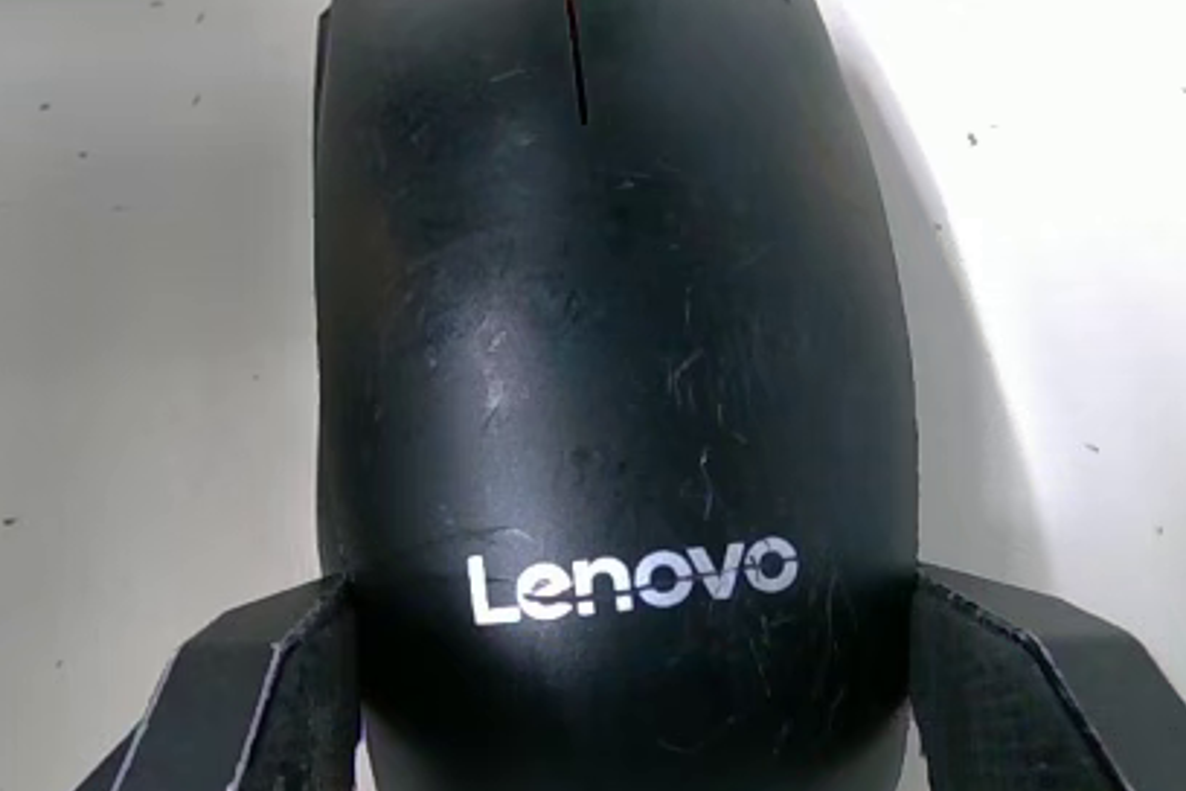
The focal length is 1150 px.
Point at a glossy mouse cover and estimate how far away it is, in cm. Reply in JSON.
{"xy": [617, 434], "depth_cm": 9.0}
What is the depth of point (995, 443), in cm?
13.6
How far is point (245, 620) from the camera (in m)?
0.085
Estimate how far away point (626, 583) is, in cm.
8.6
